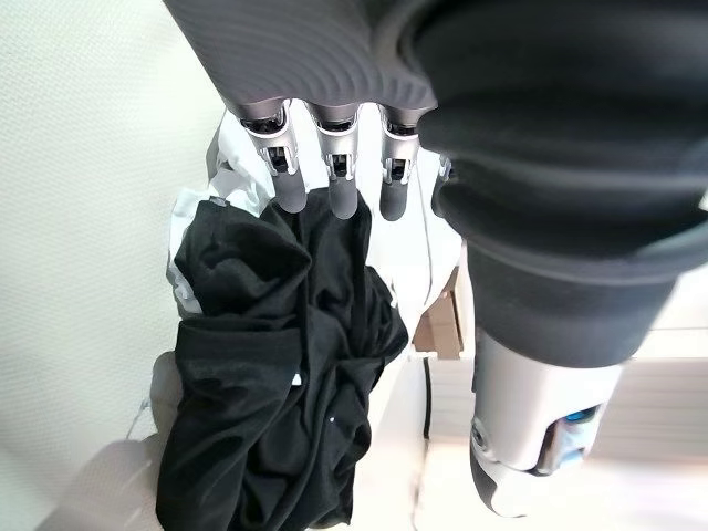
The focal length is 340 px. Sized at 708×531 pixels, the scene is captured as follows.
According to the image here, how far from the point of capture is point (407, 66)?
0.204 feet

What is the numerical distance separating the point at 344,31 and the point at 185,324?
0.710 ft

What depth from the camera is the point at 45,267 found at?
20.8 centimetres

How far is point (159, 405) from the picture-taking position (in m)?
0.259

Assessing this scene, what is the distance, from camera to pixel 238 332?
240 mm

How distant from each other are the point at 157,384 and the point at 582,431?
0.277 m

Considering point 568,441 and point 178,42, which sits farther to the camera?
point 178,42

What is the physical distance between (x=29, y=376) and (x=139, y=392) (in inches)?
2.50

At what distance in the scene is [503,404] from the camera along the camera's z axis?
73 millimetres

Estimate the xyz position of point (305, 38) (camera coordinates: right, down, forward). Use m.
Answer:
(-0.011, -0.046, 0.063)

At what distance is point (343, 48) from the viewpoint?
6.4 cm

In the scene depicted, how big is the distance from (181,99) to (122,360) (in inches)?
7.88

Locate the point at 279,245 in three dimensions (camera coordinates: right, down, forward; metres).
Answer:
(-0.066, -0.030, 0.260)

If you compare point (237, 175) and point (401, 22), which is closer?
point (401, 22)

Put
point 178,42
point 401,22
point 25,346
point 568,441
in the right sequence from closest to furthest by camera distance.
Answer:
point 401,22 → point 568,441 → point 25,346 → point 178,42

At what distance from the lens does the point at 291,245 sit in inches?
10.35

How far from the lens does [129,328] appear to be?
241 millimetres

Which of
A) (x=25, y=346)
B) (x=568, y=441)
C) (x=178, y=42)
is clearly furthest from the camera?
(x=178, y=42)

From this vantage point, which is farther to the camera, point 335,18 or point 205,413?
point 205,413

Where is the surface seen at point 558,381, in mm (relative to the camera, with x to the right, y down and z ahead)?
(35, 18, 63)

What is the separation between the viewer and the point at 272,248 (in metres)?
0.259

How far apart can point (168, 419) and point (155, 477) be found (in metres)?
0.047

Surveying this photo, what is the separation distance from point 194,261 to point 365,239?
171mm
